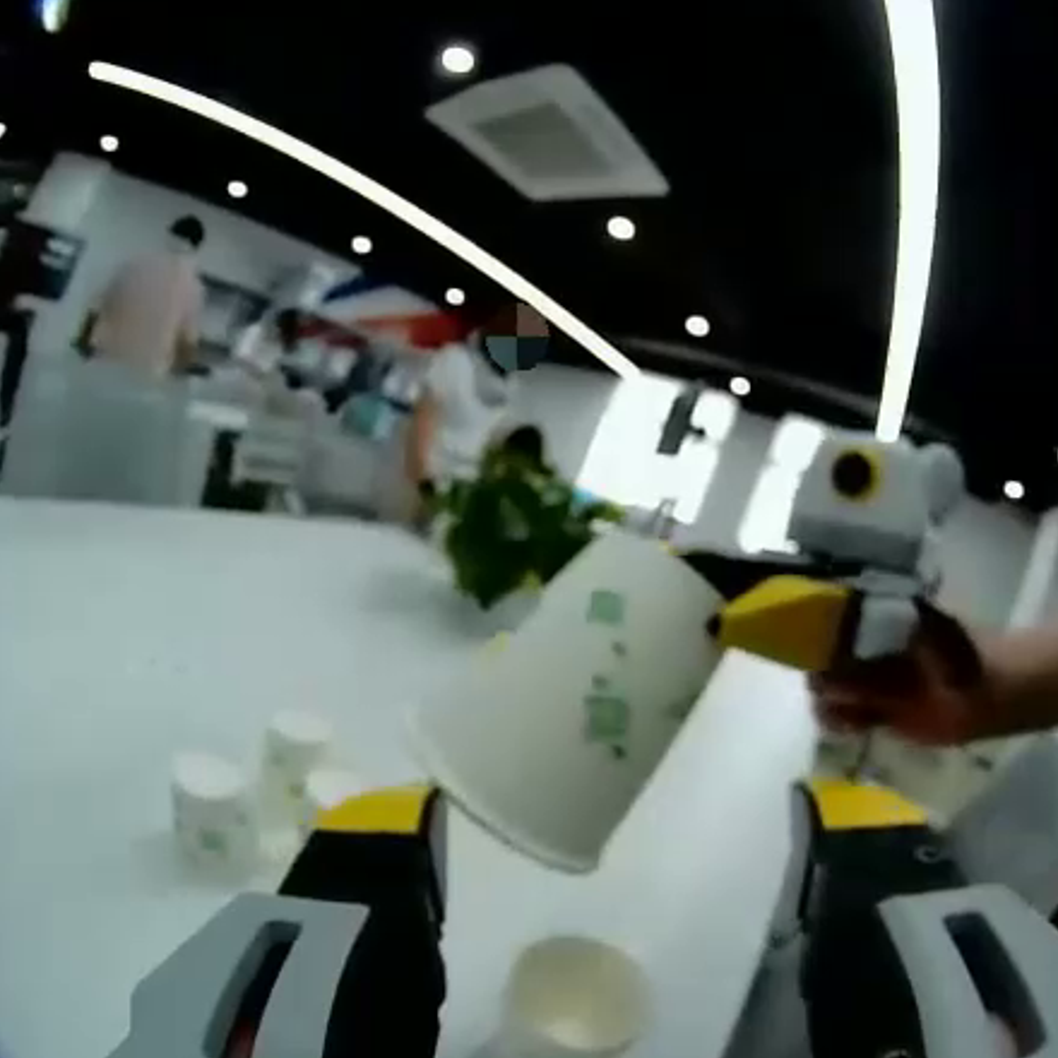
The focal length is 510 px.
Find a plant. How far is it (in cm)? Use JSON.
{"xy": [518, 525], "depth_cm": 74.1}
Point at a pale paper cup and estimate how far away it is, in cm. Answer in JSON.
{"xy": [212, 797], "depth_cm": 20.5}
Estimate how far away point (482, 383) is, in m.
1.589
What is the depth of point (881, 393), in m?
4.112
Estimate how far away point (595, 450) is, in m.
6.072
